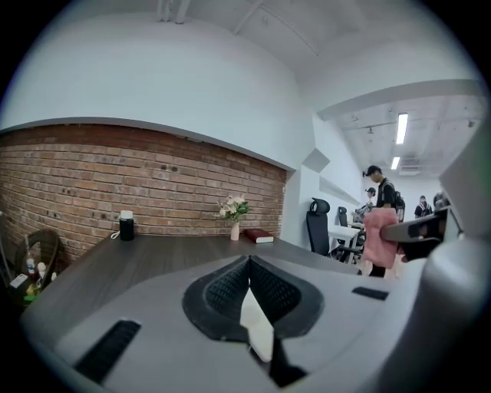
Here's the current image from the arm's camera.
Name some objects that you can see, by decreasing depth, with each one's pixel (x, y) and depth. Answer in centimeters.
white desk: [348, 235], 118.8 cm
black office chair: [316, 217], 105.4 cm
red book: [258, 236], 81.3 cm
flower vase: [235, 230], 79.5 cm

